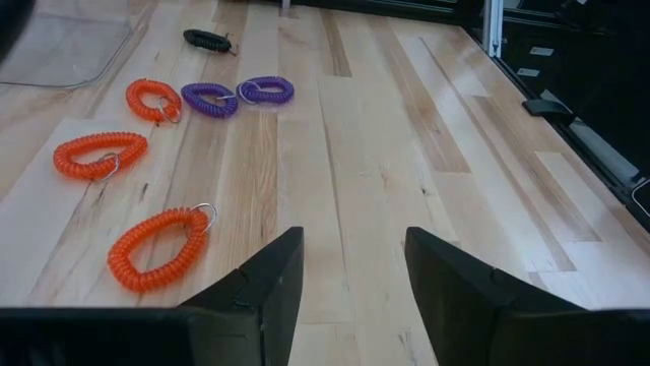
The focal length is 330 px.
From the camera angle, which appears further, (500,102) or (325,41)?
(325,41)

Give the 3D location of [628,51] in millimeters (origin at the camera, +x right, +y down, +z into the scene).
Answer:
(522, -233, 566)

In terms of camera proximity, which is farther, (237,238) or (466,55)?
(466,55)

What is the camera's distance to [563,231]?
0.910 feet

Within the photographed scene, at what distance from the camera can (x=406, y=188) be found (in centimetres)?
28.3

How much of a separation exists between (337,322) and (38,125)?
0.29 meters

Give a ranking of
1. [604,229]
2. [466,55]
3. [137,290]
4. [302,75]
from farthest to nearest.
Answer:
[466,55], [302,75], [604,229], [137,290]

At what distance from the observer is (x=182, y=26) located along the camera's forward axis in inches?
16.73

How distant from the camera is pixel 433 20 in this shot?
22.99 inches

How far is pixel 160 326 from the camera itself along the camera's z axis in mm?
35

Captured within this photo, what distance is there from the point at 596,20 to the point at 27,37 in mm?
879

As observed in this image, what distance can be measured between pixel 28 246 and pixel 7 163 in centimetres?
8.3

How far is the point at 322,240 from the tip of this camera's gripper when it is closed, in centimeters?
12.7

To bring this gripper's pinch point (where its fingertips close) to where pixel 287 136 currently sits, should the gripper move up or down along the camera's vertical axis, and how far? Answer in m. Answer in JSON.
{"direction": "up", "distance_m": 0.065}

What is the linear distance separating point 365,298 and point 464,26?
0.57 metres

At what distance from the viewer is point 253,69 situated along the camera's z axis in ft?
1.24

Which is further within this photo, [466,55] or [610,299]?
[466,55]

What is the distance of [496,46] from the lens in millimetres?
523

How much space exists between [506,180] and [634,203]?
0.393 feet

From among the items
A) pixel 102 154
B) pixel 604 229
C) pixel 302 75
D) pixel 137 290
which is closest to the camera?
pixel 137 290

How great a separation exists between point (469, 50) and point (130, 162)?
19.99 inches

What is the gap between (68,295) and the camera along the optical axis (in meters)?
0.18

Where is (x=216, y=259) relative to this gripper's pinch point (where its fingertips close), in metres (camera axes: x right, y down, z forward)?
(-0.082, 0.029, 0.103)

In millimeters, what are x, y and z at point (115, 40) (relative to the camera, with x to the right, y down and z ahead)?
(-244, -168, 375)

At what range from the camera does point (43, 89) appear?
0.30m

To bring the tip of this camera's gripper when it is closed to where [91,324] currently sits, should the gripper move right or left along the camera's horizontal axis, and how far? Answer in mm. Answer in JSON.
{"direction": "left", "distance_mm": 36}

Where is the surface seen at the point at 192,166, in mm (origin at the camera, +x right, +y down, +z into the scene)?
(-108, -16, 263)
